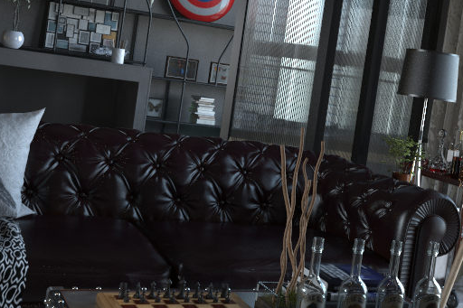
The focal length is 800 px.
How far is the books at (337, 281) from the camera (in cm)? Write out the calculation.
Edges: (320, 271), (382, 278)
True span ≈ 20.5 cm
Span in pixels = √((382 − 320)² + (278 − 271)²) = 62 px
Depth = focal length × true span ÷ span in pixels = 800 × 20.5 ÷ 62 = 264.5 cm
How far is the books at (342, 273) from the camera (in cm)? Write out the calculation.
Edges: (319, 274), (384, 277)
True span ≈ 21.5 cm
Span in pixels = √((384 − 319)² + (277 − 274)²) = 65 px
Depth = focal length × true span ÷ span in pixels = 800 × 21.5 ÷ 65 = 264.6 cm
